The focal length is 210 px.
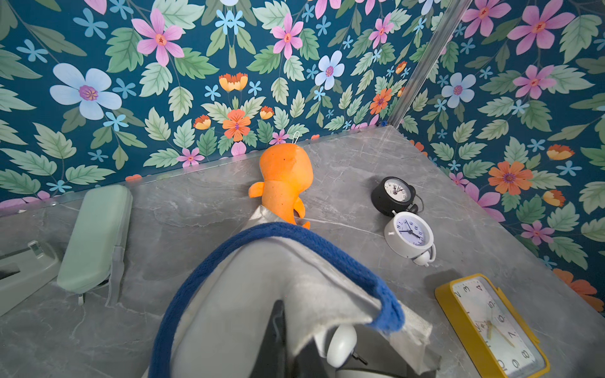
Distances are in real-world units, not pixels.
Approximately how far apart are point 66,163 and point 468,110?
0.95 metres

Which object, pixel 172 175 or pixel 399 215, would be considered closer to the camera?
pixel 399 215

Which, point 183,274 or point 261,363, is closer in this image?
point 261,363

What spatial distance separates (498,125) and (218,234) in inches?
28.34

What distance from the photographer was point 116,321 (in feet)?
1.04

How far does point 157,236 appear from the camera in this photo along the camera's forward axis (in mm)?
404

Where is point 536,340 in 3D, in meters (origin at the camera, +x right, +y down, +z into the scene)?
(0.402, 0.231, 0.347)

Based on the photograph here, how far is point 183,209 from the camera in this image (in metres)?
0.45

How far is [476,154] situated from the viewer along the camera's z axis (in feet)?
1.92

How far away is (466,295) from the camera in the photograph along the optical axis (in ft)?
1.24

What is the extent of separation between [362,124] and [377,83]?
132mm

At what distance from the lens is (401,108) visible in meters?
0.73

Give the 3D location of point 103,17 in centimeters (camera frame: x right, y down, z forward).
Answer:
(-27.2, -23.3, 30.2)

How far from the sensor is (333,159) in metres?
0.61

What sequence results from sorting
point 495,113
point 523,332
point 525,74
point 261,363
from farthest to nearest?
point 495,113
point 525,74
point 523,332
point 261,363

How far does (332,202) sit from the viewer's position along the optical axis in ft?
1.70

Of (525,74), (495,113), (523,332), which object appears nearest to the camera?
(523,332)

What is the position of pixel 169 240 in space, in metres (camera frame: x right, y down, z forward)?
(-0.235, 0.090, 0.403)

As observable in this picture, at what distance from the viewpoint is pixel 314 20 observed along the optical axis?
42.7 centimetres

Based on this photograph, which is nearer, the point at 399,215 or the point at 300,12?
the point at 300,12

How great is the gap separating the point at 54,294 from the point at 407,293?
23.68 inches

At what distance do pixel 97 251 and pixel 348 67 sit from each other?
63.0cm

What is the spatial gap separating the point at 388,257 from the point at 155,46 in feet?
1.86
